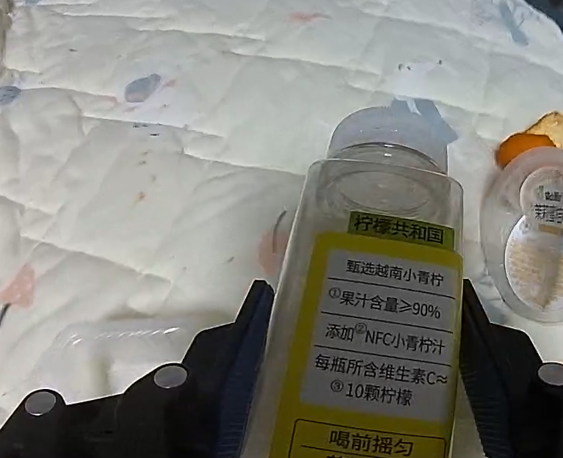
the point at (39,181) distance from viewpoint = 21 centimeters
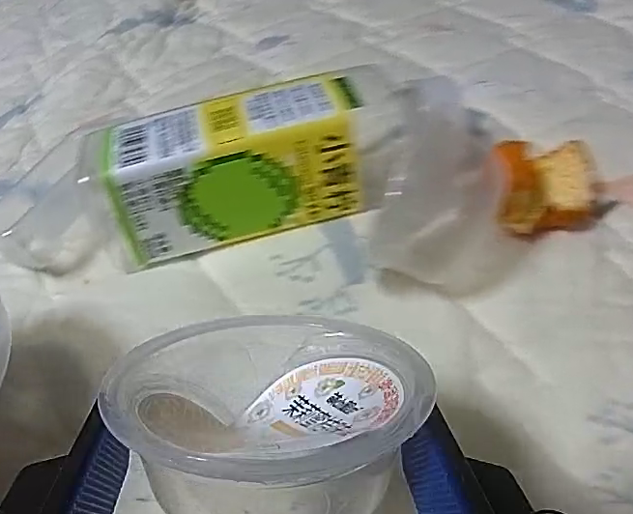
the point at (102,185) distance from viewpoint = 22 centimeters
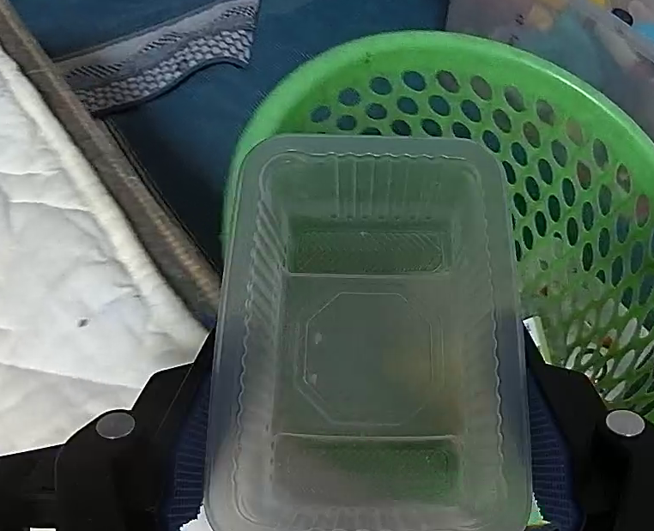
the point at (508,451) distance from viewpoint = 9 centimeters
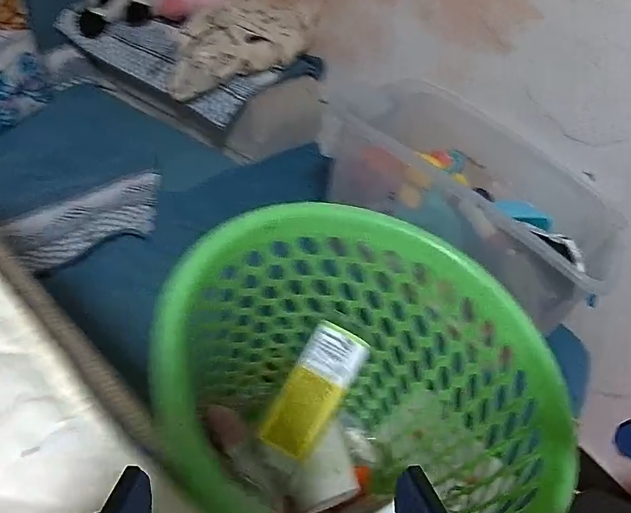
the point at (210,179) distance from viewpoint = 87 centimeters
